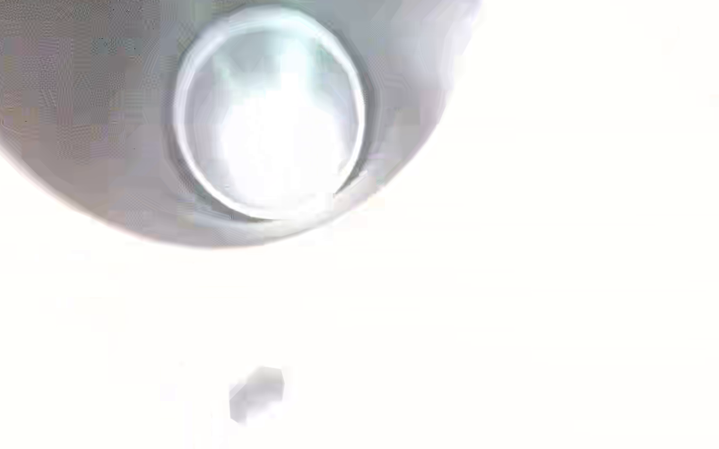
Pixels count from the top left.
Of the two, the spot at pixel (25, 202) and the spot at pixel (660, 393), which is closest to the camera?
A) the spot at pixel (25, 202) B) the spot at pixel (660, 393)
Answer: A
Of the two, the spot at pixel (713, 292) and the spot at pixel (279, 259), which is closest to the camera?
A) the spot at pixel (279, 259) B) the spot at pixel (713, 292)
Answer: A
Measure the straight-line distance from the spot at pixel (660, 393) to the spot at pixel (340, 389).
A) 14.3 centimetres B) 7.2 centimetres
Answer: A
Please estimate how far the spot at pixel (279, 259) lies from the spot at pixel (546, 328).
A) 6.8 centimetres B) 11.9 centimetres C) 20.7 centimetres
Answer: B
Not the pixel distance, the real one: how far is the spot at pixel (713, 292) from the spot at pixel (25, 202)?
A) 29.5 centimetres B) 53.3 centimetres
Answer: A
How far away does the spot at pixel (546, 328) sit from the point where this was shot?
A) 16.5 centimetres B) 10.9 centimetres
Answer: A
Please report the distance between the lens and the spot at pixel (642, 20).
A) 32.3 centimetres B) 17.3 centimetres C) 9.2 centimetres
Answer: B
